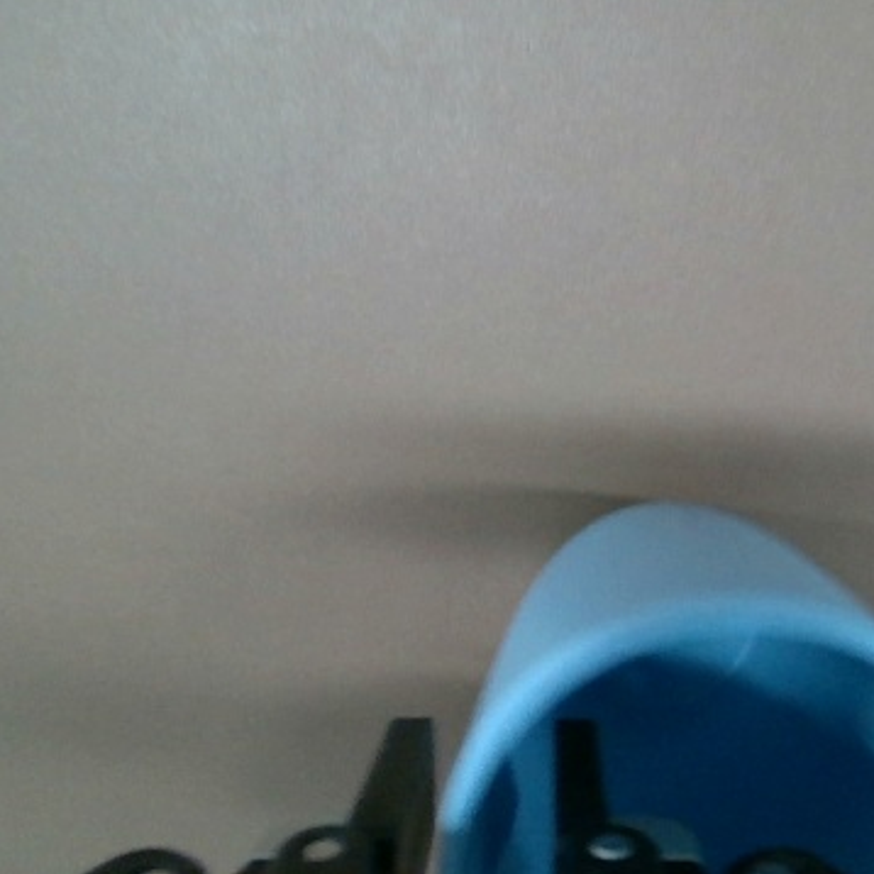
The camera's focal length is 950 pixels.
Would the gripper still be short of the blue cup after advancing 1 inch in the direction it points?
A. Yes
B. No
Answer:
A
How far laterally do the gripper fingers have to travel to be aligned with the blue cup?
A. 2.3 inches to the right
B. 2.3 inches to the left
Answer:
A
